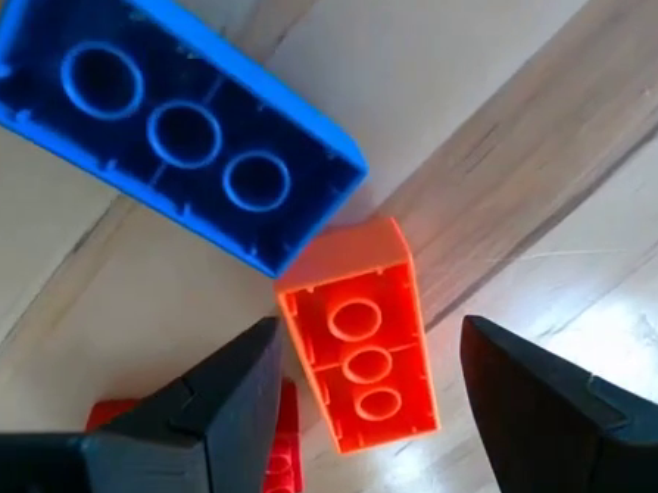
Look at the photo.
(1) camera to the spot at column 311, row 86 distance pls
A. 4.6 cm B. 16.6 cm C. 10.8 cm D. 7.1 cm
Solution: C
(2) Pick the nearer of the spot at column 258, row 212 and the spot at column 532, row 268.
A. the spot at column 258, row 212 B. the spot at column 532, row 268
Solution: A
(3) Of the spot at column 359, row 378 and the spot at column 290, row 144, which sits deeper in the scene?
A. the spot at column 290, row 144 B. the spot at column 359, row 378
Solution: B
(4) What's the length of the vector from the spot at column 258, row 212 to the spot at column 181, row 183?
A. 1.6 cm B. 2.8 cm
Solution: A
(5) How far is the spot at column 181, row 183 from where the picture was taken?
A. 6.5 cm B. 9.5 cm C. 20.5 cm D. 13.9 cm
Solution: B
(6) Give me the range from the camera to the spot at column 302, row 72.
A. 10.7 cm B. 6.4 cm
Solution: A
